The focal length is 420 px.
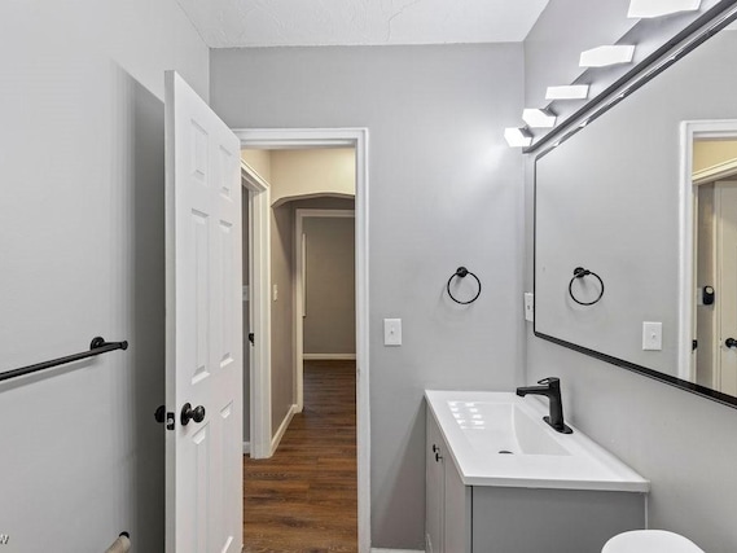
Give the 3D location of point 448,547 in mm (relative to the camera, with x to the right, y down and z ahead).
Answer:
(276, 939, 1478)

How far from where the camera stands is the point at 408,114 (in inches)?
80.7

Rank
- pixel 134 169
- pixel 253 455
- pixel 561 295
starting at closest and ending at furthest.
1. pixel 134 169
2. pixel 561 295
3. pixel 253 455

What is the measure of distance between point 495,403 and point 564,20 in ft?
5.19

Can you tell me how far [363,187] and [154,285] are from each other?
103 centimetres

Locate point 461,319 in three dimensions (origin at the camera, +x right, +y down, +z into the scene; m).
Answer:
(0.45, 0.21, 2.06)

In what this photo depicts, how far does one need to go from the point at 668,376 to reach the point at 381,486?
1.42m

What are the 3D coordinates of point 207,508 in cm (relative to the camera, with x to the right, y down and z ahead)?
(-62, 89, 159)

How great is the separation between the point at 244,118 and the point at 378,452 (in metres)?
1.77

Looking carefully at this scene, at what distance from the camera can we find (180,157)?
1313 millimetres

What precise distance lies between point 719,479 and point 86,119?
5.84 feet

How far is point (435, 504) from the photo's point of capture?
1.77 metres

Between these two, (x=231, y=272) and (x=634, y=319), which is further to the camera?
(x=231, y=272)

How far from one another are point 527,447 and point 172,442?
1306 millimetres

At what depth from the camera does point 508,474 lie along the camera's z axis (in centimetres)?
121

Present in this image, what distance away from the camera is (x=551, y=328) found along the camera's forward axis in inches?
68.6

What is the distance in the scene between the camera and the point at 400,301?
205cm

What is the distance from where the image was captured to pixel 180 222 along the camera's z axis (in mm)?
1303

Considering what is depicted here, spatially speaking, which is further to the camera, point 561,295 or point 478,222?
point 478,222

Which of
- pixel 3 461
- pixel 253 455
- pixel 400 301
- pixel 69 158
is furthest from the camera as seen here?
pixel 253 455

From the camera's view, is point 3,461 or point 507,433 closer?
point 3,461

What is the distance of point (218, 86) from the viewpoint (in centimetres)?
206

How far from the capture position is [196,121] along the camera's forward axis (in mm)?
1450
